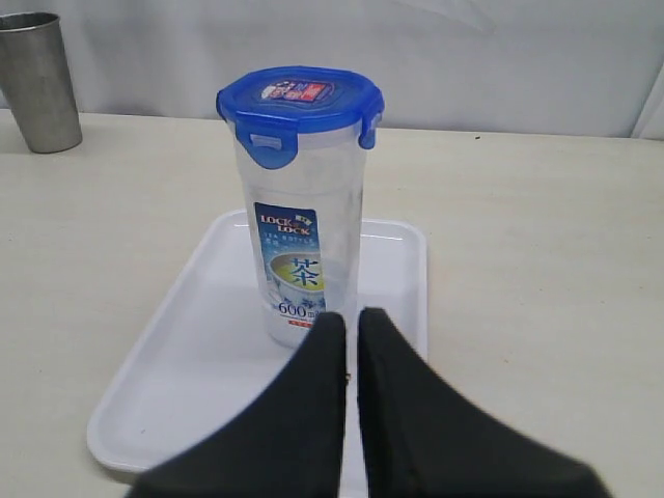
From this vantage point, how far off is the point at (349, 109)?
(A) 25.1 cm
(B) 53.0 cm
A
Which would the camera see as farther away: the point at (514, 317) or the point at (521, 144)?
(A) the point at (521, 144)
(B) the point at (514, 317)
A
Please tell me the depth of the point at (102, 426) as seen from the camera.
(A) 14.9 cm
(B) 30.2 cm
B
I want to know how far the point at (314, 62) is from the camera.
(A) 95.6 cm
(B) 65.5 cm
B
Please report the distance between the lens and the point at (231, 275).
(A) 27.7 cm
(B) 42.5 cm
B
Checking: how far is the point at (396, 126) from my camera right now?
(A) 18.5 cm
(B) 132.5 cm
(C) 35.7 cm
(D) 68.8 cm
D
